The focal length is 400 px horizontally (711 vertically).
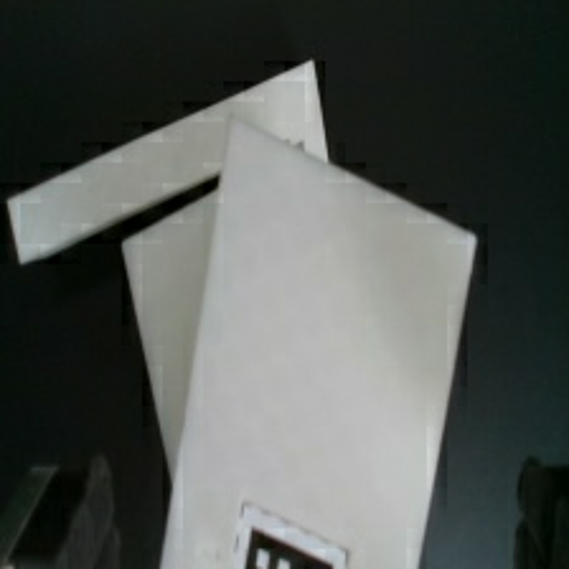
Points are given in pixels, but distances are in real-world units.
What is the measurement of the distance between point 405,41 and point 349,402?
0.673 feet

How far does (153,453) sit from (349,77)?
18.3 centimetres

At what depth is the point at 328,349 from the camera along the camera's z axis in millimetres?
89

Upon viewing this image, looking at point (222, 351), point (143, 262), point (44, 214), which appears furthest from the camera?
point (44, 214)

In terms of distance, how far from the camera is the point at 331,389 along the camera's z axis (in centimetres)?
8.9

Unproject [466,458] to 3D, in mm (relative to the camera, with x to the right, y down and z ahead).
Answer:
(123, 70, 280)

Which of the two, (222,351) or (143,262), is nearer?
(222,351)

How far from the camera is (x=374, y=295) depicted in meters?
0.09

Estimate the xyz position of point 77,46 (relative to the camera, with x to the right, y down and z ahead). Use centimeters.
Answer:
(-12.4, -7.7, 23.6)

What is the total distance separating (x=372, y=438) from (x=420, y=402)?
0.01m

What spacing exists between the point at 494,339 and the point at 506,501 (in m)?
0.07

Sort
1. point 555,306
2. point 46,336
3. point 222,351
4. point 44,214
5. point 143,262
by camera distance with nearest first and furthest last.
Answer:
point 222,351
point 143,262
point 44,214
point 46,336
point 555,306

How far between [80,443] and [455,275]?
0.24m

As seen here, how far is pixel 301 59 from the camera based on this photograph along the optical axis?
0.25 metres

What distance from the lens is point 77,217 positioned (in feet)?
0.70

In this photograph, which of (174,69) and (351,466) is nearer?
(351,466)

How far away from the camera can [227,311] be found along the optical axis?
0.284 ft

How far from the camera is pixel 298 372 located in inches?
3.48

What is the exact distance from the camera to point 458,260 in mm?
90

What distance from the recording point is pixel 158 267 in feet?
0.39

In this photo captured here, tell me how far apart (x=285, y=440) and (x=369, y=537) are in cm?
2.3

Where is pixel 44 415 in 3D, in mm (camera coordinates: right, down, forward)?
(-150, 47, 247)

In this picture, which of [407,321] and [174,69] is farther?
[174,69]
